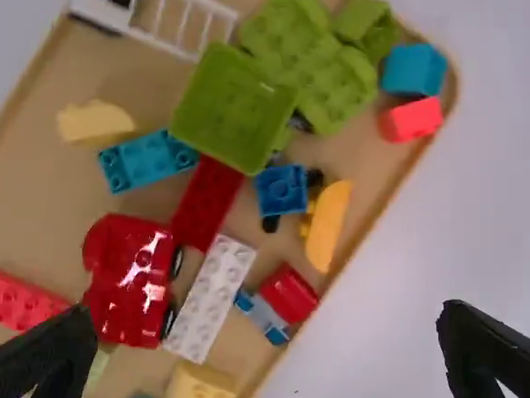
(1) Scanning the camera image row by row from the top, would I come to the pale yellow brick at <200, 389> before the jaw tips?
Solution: no
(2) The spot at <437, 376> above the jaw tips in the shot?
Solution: no
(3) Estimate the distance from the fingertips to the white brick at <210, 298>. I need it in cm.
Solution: 17.7
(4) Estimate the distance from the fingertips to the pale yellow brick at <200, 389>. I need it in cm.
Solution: 20.5
